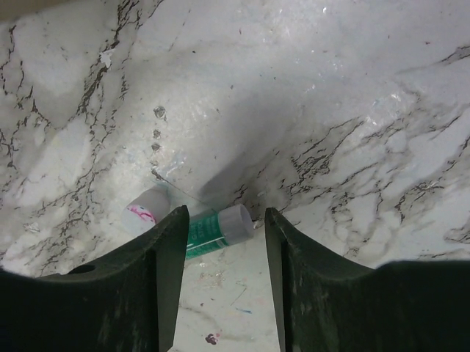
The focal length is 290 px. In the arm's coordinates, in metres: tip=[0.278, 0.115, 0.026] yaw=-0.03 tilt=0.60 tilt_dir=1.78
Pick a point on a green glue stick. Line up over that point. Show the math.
Green glue stick: at (229, 227)
Where the gripper would land: (225, 215)
Offset right in the picture: about 0.003 m
Offset up in the picture: about -0.005 m
Picture right, in the arm's axes = (cos(yaw), sin(yaw)) = (cos(-0.03), sin(-0.03)) = (1.000, -0.030)
Picture up, in the arm's axes = (-sin(yaw), cos(yaw)) = (0.030, 1.000)
Move = offset right * picture right + offset up * picture up = 0.003 * (1.000, -0.030) + (-0.005) * (0.030, 1.000) = (0.003, -0.005) m
Target = tip + move = (0.278, 0.115) + (0.003, -0.005) = (0.281, 0.110) m
Length of the move = sqrt(0.003^2 + (-0.005)^2) = 0.006 m
Lined up to begin with (within 0.02 m)? 0.006 < 0.02, so yes
